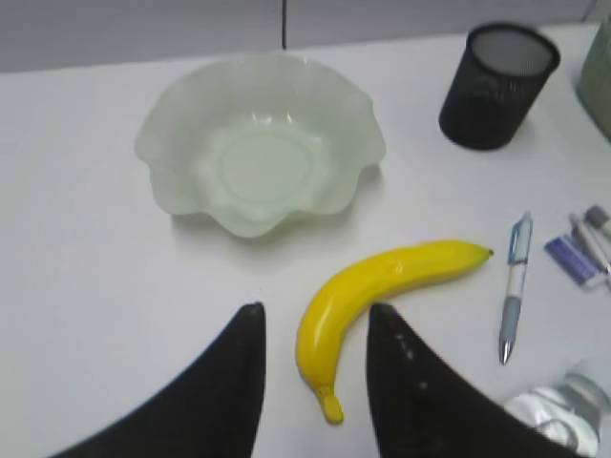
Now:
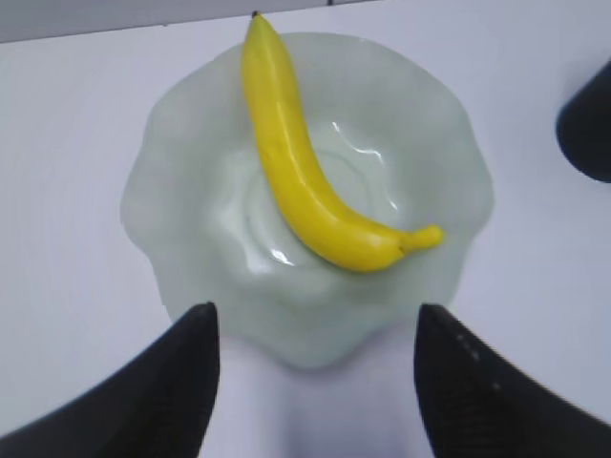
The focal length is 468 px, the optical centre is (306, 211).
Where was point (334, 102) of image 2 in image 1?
[284, 98]
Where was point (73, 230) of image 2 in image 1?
[94, 174]
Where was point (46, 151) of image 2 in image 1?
[80, 126]
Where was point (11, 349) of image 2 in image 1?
[41, 245]
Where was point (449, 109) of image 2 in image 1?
[357, 96]
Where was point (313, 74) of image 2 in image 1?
[269, 77]
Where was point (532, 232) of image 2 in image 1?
[421, 184]
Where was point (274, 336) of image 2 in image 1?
[229, 224]
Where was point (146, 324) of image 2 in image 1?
[140, 232]
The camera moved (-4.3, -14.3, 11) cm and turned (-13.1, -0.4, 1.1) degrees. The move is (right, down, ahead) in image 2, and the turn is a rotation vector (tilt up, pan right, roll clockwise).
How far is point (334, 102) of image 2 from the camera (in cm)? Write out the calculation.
Same point in image 1: (284, 98)
Lens distortion: small
Corrected for the turn = (284, 98) rotated by (13.1, 0.4, -1.1) degrees = (282, -24)
Shift in y = -24 - 102 = -126 px
Pixels from centre = -24 - 211 = -235 px
Depth = (focal length × move down - pixels from centre × move ahead) / shift = (468 × (-14.3) - (-235) × 11) / (-126) = (-6692.4 - (-2585)) / (-126) = -4107.4 / (-126) = 32.6 cm
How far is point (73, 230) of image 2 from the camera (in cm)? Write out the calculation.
Same point in image 1: (94, 174)
Lens distortion: small
Corrected for the turn = (94, 174) rotated by (13.1, 0.4, -1.1) degrees = (87, 67)
Shift in y = 67 - 230 = -163 px
Pixels from centre = 67 - 211 = -144 px
Depth = (focal length × move down - pixels from centre × move ahead) / shift = (468 × (-14.3) - (-144) × 11) / (-163) = (-6692.4 - (-1584)) / (-163) = -5108.4 / (-163) = 31.3 cm
